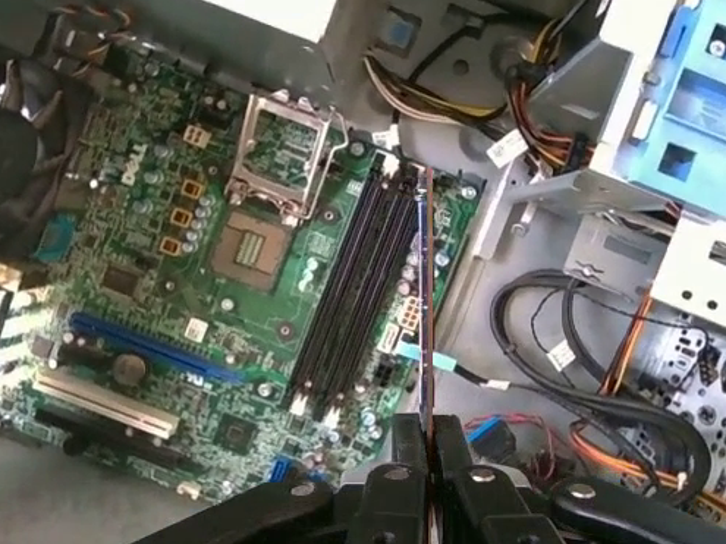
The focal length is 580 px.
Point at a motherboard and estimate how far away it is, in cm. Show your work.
Location: (204, 343)
Edges: (160, 483), (305, 106)
Apparent span = √((305 − 160)² + (483 − 106)²) = 404 px
True span ≈ 24.9 cm
Depth = focal length × true span / apparent span = 580 × 24.9 / 404 = 35.7 cm
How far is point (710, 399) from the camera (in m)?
0.32
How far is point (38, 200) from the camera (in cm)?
29.2
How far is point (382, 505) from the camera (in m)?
0.10
